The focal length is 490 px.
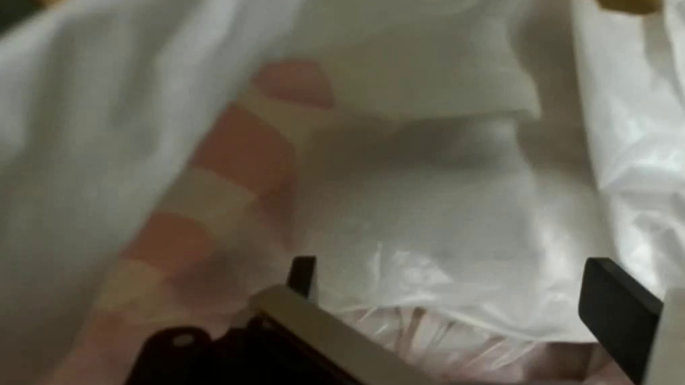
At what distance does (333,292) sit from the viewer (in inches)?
7.94

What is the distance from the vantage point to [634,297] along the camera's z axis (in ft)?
0.430

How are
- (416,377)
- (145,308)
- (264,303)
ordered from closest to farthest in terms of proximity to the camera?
1. (416,377)
2. (264,303)
3. (145,308)

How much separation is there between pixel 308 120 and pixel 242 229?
5.2cm

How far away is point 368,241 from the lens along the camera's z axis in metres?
0.202

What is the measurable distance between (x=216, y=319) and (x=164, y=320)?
0.020 metres

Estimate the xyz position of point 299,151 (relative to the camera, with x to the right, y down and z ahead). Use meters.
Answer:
(-0.018, -0.017, 0.203)

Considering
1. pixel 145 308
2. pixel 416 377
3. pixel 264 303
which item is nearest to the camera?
pixel 416 377

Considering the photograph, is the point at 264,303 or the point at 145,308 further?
the point at 145,308

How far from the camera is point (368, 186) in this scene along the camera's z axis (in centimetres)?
20.2

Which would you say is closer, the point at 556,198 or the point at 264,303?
the point at 264,303

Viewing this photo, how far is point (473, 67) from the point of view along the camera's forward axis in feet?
0.668

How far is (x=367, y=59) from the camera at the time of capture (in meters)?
0.202

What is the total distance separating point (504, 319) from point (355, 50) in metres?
0.131

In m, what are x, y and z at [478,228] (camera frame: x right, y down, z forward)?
(0.059, 0.016, 0.210)

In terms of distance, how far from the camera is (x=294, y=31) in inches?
7.43

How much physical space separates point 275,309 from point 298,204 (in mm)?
92

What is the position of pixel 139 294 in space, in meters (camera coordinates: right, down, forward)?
(-0.080, 0.040, 0.197)

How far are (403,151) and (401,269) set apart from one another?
0.050 m

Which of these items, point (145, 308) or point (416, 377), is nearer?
point (416, 377)

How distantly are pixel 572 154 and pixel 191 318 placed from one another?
17.9 cm

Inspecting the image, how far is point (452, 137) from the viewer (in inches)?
8.21

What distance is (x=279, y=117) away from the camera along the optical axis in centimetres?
19.9
